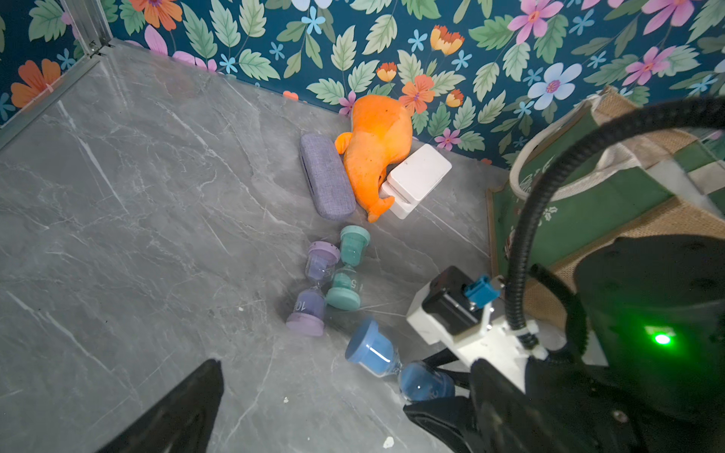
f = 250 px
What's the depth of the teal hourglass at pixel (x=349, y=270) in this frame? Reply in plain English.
13.0 inches from the camera.
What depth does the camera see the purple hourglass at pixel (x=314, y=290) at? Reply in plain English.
I'd say 11.9 inches.
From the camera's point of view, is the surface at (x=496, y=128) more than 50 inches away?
No
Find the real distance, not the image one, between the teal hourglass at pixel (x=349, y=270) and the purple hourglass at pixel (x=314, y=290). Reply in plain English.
~2.1 inches
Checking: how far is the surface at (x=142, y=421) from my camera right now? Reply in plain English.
Close to 2.6 inches.
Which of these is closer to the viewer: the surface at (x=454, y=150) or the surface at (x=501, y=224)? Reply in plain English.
That would be the surface at (x=501, y=224).
